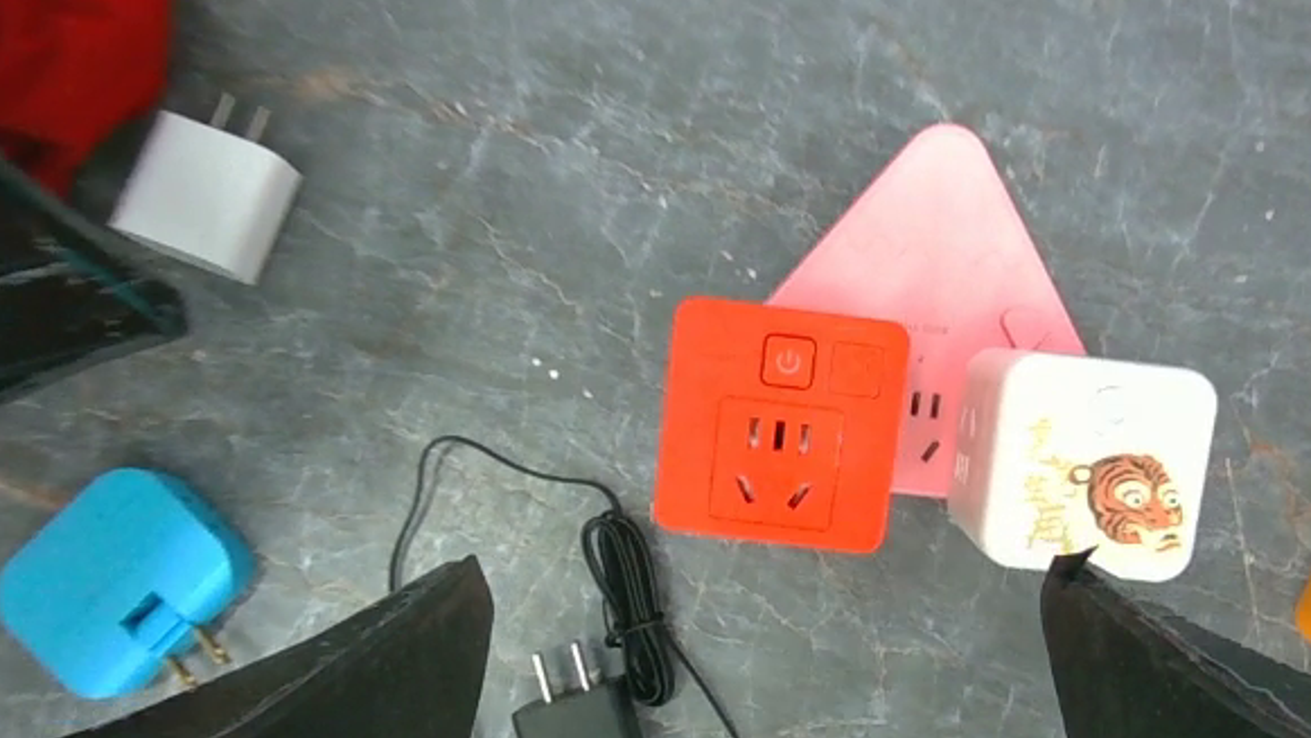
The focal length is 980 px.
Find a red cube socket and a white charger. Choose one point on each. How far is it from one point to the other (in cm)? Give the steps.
Red cube socket: pixel (784, 375), depth: about 24.0 cm
White charger: pixel (213, 186), depth: about 31.2 cm
Offset in the image plane: about 19.6 cm
Depth offset = 31.2 - 24.0 = 7.2 cm
Straight-line distance = sqrt(offset in the image plane^2 + depth offset^2) = sqrt(19.6^2 + 7.2^2) = 20.9 cm
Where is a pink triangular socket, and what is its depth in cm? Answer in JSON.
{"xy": [924, 262], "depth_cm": 30.3}
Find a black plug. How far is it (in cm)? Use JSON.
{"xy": [578, 727], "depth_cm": 30.1}
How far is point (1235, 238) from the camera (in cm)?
35.4
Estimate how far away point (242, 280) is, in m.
0.33
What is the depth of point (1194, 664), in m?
0.10
